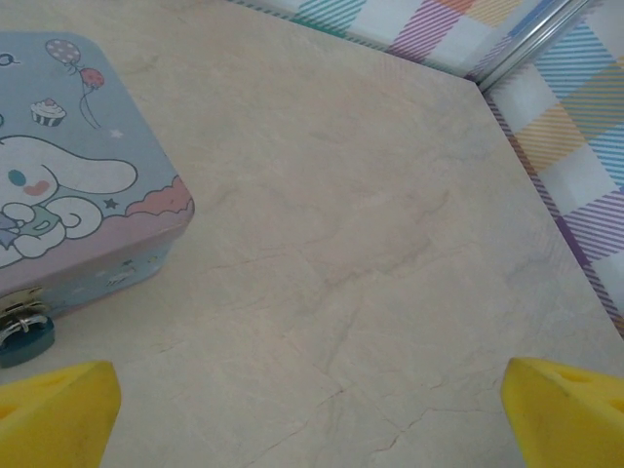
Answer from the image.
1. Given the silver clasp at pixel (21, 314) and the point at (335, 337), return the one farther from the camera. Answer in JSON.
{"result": "point at (335, 337)"}
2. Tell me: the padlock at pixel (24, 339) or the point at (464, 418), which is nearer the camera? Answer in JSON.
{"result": "padlock at pixel (24, 339)"}
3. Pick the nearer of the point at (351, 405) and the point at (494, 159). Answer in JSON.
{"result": "point at (351, 405)"}
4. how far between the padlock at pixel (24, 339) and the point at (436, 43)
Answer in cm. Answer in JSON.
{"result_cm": 66.5}
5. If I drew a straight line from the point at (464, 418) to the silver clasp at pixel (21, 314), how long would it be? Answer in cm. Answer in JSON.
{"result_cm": 32.2}
